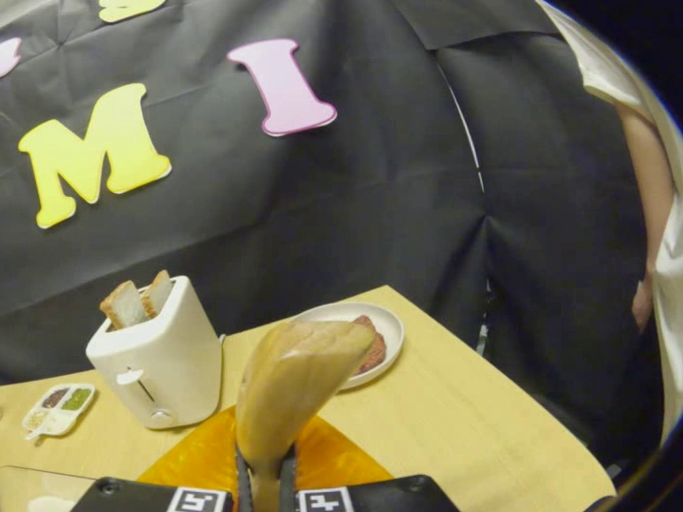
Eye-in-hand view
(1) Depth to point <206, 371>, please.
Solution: 34.0 cm
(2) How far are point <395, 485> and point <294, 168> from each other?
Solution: 64.2 cm
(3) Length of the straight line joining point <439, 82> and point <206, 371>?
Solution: 95.8 cm
